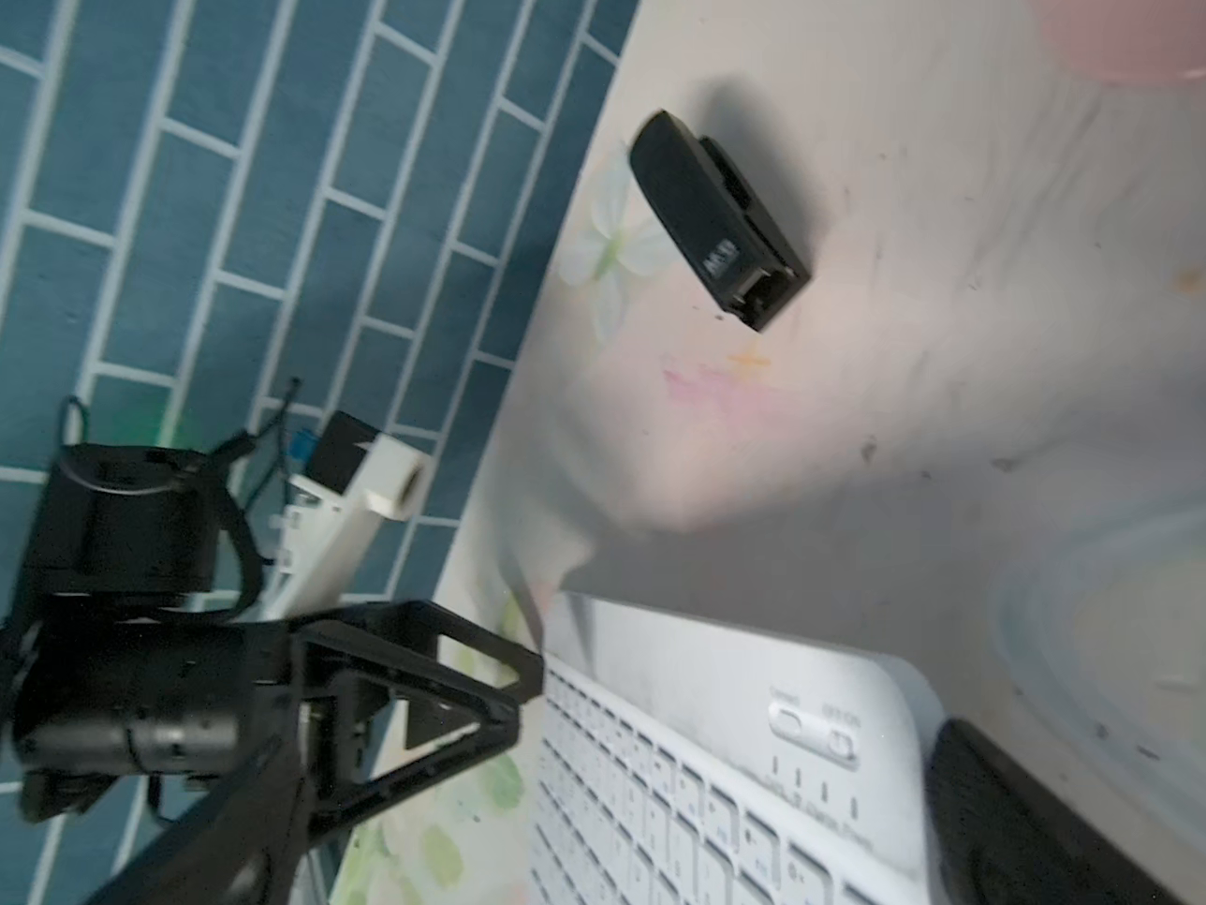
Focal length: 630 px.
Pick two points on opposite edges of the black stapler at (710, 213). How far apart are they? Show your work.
Real size: about 10.0 cm
Opposite edges: (646, 122), (779, 312)
Apparent size = sqrt((779 - 646)^2 + (312 - 122)^2) = 232 px
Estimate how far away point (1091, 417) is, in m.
0.17
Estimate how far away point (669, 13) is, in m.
0.35
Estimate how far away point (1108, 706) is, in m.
0.15
